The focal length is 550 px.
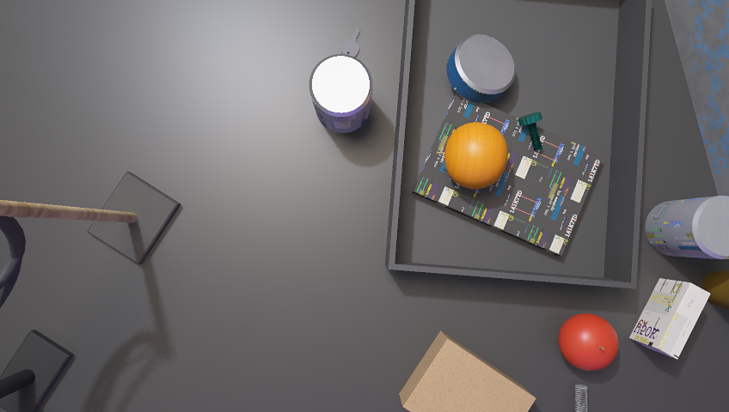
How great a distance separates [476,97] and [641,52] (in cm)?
20.8

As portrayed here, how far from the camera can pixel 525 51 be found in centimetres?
74.4

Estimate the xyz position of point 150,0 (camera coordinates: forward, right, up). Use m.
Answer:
(0.740, -0.289, 0.279)

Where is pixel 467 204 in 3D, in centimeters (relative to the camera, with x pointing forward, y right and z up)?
(70.9, 13.3, 0.2)

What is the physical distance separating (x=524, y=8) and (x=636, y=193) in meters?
0.291

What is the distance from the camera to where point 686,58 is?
119.9 cm

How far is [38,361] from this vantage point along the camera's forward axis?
2.291ft

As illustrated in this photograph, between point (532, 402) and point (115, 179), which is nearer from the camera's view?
point (532, 402)

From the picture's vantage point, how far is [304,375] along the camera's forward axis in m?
0.719

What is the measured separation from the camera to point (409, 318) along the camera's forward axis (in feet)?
2.381

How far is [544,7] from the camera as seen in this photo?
29.44 inches

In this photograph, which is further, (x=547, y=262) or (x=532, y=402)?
(x=547, y=262)

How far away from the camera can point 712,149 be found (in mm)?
1187

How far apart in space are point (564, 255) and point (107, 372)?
2.044 feet

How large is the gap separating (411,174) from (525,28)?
0.837ft

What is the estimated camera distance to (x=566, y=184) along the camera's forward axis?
0.713 meters
